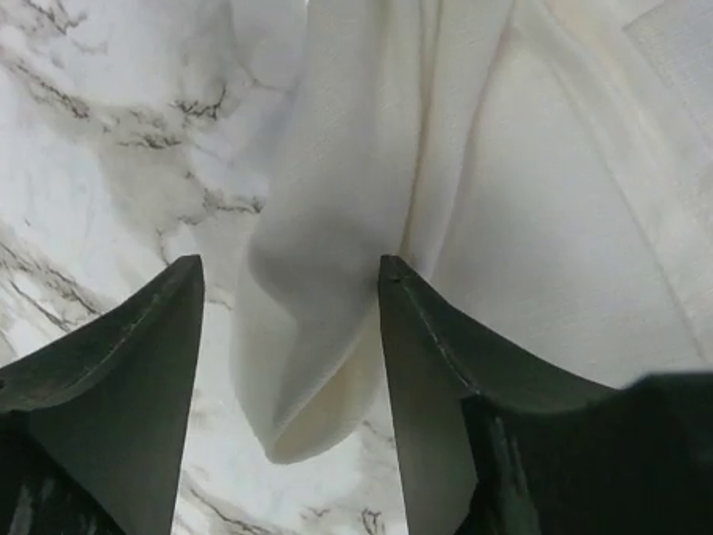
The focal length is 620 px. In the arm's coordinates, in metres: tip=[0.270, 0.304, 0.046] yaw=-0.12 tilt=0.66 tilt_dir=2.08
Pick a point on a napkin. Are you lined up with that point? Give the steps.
Napkin: pixel (327, 281)
Where the gripper would land, going straight down: (307, 254)
Offset right in the picture ≈ 0.004 m
Offset up in the picture ≈ -0.008 m
Picture right, in the arm's axes = (cos(yaw), sin(yaw)) = (cos(-0.12), sin(-0.12)) = (0.993, -0.120)
Picture up, in the arm's axes = (-sin(yaw), cos(yaw)) = (0.120, 0.993)
Move = offset right × picture right + offset up × picture up = 0.004 × (0.993, -0.120) + (-0.008) × (0.120, 0.993) = (0.003, -0.008) m
Target = tip + move = (0.270, 0.304) + (0.003, -0.008) = (0.273, 0.296) m
Length of the move = √(0.003² + (-0.008)²) = 0.009 m
Lined up (within 0.02 m)? 0.009 < 0.02, so yes
